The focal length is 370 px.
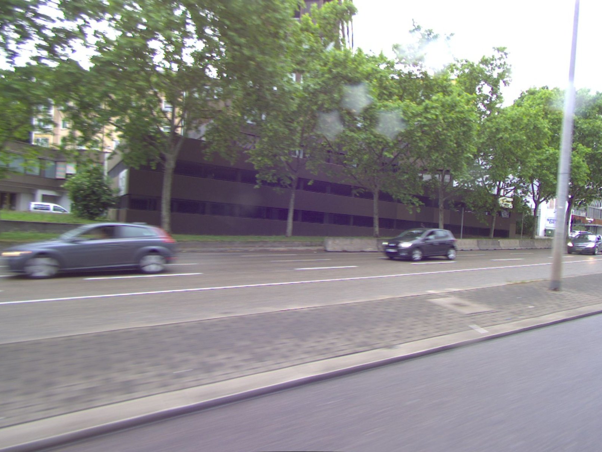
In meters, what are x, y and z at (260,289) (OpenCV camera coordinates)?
(-0.87, 1.30, 7.91)

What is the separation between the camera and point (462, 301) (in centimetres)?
669

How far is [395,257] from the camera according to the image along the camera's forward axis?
56.5 ft

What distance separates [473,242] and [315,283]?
942 inches

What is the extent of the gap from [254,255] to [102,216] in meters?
18.7

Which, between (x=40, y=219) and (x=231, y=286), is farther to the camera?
(x=40, y=219)

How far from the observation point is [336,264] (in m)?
13.7

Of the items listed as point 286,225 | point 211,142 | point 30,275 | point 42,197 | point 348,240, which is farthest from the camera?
point 42,197

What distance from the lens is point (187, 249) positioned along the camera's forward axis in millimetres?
11306

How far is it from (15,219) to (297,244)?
53.7 ft

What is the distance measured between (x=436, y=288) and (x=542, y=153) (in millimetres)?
29213

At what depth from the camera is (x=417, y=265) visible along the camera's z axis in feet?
45.2

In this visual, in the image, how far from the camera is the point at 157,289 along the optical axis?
7590 mm

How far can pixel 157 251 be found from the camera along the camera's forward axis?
10.8 m

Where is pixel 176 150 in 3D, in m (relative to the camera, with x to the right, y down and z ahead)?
(-7.06, -4.10, 21.01)

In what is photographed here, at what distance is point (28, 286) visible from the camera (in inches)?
307

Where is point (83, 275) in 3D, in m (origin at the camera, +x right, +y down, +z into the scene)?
(-5.69, 1.24, 9.72)

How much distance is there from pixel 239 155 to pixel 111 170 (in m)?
13.3

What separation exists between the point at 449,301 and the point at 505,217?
161 ft

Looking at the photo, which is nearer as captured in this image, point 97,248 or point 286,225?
point 97,248

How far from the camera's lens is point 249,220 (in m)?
29.3

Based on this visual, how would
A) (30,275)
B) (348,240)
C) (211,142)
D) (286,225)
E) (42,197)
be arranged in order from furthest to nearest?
(42,197) > (286,225) > (348,240) > (211,142) > (30,275)

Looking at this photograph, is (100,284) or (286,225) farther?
(286,225)
